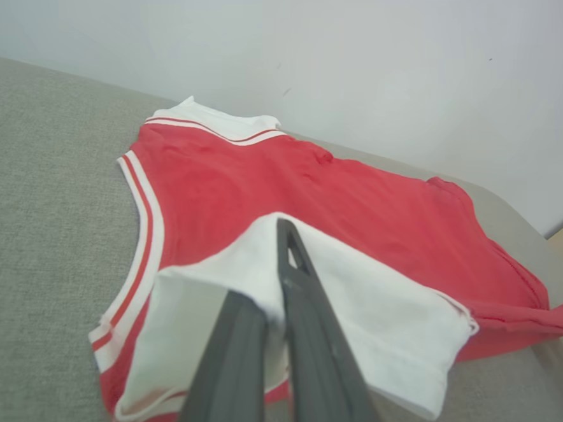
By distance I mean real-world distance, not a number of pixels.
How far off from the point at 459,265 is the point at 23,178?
0.407m

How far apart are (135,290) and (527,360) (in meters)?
0.340

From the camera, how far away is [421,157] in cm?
78.2

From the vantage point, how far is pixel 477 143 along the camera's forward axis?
0.803m

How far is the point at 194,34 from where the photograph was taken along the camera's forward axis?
0.480 m

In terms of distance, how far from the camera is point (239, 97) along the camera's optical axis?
56.4 cm

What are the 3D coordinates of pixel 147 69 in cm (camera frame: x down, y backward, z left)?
(-23.2, -49.2, 21.8)

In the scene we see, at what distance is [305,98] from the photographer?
0.602m

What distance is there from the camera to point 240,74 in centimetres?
54.0

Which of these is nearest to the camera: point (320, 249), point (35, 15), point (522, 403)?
point (320, 249)

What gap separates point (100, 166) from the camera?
0.225m

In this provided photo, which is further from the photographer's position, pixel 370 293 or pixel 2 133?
pixel 2 133

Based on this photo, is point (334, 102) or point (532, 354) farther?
point (334, 102)

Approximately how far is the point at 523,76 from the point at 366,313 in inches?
32.91

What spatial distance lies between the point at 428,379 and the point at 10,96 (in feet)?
1.187

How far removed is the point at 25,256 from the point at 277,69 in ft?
1.644

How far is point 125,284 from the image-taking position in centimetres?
16.6

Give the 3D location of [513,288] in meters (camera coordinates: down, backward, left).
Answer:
(0.088, -0.354, -0.264)

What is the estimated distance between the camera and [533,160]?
0.903 metres

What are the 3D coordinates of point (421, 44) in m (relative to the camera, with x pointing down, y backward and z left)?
(-0.315, -0.593, -0.264)

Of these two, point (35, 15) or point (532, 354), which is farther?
point (35, 15)

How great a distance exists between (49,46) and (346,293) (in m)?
0.557

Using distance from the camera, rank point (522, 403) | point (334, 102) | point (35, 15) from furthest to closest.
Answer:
point (334, 102), point (35, 15), point (522, 403)
